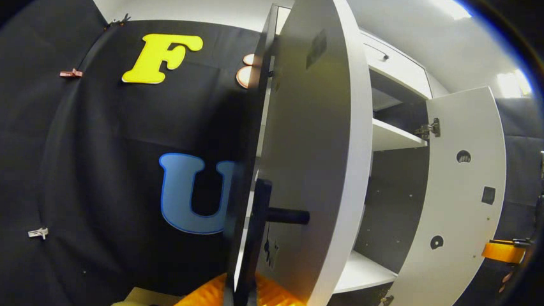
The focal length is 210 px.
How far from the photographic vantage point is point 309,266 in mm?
93

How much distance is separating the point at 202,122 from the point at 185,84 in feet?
0.536

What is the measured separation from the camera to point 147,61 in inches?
21.47

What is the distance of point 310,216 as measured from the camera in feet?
0.360

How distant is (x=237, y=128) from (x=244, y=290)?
0.586 metres

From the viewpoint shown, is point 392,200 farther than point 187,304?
Yes

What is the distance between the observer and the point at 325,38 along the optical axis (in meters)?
0.121

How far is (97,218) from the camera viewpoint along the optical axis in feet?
1.441

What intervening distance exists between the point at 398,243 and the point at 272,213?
1.688 ft

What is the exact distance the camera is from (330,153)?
10.4 centimetres

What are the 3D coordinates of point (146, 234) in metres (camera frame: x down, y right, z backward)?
(0.277, -0.381, -0.493)

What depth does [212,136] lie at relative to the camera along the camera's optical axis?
60.9 cm

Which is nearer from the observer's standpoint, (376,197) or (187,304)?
(187,304)

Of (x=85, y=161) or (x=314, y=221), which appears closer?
(x=314, y=221)

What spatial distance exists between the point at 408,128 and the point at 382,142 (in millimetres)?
100

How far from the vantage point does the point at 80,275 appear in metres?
0.363

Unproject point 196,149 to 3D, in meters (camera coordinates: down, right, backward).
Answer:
(-0.017, -0.224, -0.586)

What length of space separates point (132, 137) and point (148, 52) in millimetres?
366

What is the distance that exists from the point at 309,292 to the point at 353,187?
0.212 feet

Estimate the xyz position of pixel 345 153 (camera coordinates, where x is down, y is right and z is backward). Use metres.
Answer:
(0.000, 0.033, -0.088)

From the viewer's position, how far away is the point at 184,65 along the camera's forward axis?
597 millimetres
